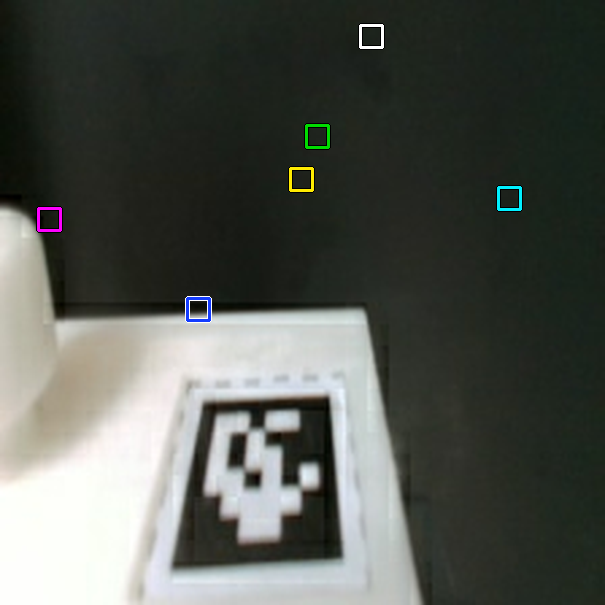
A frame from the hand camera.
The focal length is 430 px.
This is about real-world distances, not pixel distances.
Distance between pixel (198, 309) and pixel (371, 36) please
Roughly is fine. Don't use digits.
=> seven centimetres
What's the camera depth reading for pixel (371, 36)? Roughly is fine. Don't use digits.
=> thirteen centimetres
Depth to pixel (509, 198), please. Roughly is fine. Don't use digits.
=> fourteen centimetres
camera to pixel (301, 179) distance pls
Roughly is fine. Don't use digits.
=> fourteen centimetres
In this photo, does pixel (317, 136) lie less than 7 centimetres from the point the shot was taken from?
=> no
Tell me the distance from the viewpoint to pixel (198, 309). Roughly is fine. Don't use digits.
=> fourteen centimetres
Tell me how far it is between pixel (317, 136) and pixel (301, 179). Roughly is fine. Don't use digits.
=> one centimetre
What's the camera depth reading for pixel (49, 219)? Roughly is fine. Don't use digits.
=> thirteen centimetres
